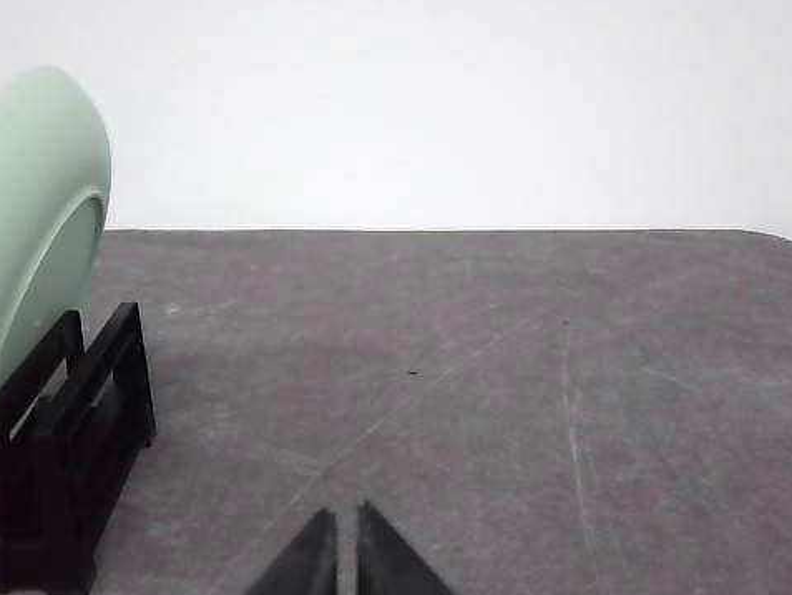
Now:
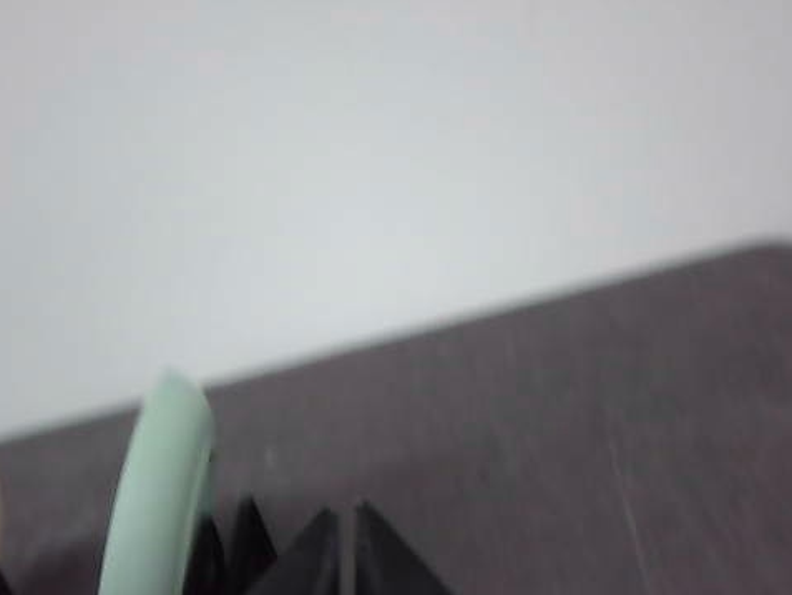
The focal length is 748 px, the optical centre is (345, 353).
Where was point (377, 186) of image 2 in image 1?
[367, 47]
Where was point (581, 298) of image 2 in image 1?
[552, 238]
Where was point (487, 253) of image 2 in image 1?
[466, 162]
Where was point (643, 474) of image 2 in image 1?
[595, 407]
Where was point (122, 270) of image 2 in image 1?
[46, 60]
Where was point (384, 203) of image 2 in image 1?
[370, 69]
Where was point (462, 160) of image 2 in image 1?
[468, 44]
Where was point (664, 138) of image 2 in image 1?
[685, 85]
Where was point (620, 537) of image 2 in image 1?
[560, 462]
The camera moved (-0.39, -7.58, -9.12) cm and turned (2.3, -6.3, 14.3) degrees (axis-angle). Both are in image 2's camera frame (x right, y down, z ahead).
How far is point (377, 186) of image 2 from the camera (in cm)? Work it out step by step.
Match in image 1: (367, 47)
Lens distortion: small
Corrected for the turn = (367, 47) rotated by (-2.3, 6.3, -14.3) degrees = (376, 74)
Parallax in y = 74 - 186 = -112 px
Pixels from centre = 74 - 353 = -279 px
Depth = (focal length * move down - pixels from centre * move ahead) / parallax = (748 * (-7.58) - (-279) * (-9.12)) / (-112) = (-5669.84 - 2544.48) / (-112) = -8214.32 / (-112) = 73.3 cm
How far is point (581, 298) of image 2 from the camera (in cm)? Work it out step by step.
Match in image 1: (552, 238)
Lens distortion: small
Corrected for the turn = (552, 238) rotated by (-2.3, 6.3, -14.3) degrees = (608, 206)
Parallax in y = 206 - 298 = -92 px
Pixels from centre = 206 - 353 = -147 px
Depth = (focal length * move down - pixels from centre * move ahead) / parallax = (748 * (-7.58) - (-147) * (-9.12)) / (-92) = (-5669.84 - 1340.64) / (-92) = -7010.48 / (-92) = 76.2 cm
